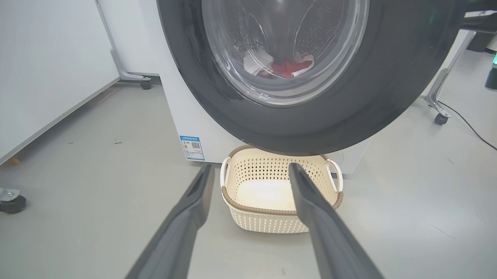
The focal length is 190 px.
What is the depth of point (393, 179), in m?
0.614
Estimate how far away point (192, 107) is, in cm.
50.6
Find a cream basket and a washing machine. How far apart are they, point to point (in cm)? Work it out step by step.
Cream basket: at (256, 188), depth ≈ 57.2 cm
Washing machine: at (292, 74), depth ≈ 44.0 cm
Offset across the image ≈ 30.8 cm
Depth offset = 57.2 − 44.0 = 13.2 cm
Total distance = √(offset across the image² + depth offset²) = √(30.8² + 13.2²) = 33.5 cm
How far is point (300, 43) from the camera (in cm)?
42.4
